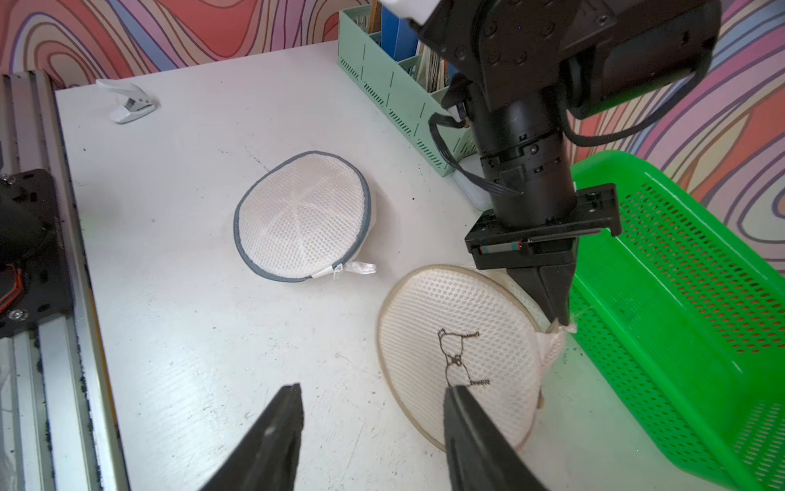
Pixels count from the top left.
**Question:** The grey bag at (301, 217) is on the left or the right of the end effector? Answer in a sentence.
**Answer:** Aligning the TCP with the grey bag at (301, 217) requires a shift to the left.

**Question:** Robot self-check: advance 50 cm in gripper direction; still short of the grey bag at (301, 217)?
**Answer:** No.

